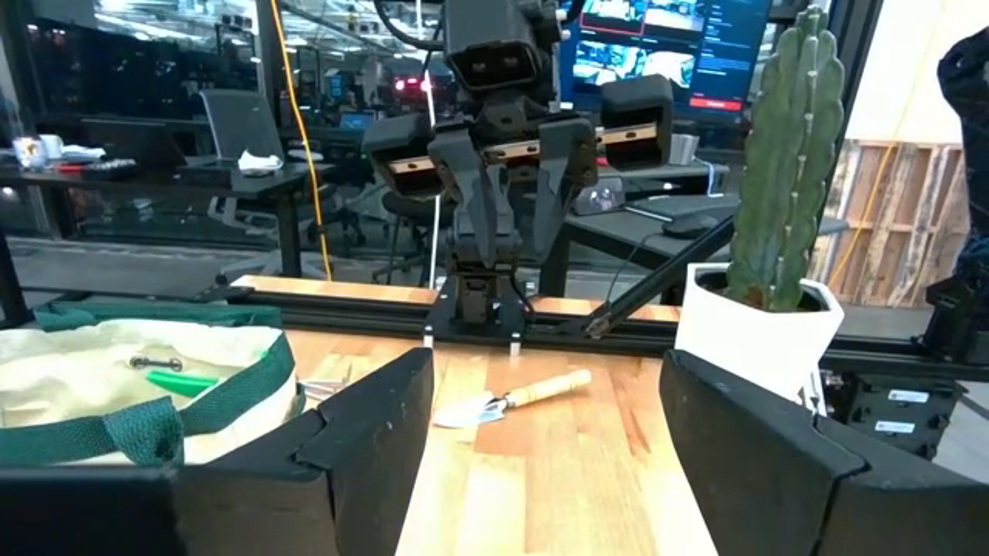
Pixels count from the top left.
Q1. Which horizontal direction in the frame should the gripper slide to get away from the pot at pixel (767, 346)?
A1. left

Q2. In terms of horizontal position, does the bag at pixel (81, 400) sit left of the gripper? Return a boolean.
A2. True

Q3. Should the gripper go down or up in the frame to narrow its gap to the bag at pixel (81, 400)?
A3. down

Q4. When the bag at pixel (81, 400) is moved over to the pot at pixel (767, 346), does it end up farther from the camera or closer to it?
A4. farther

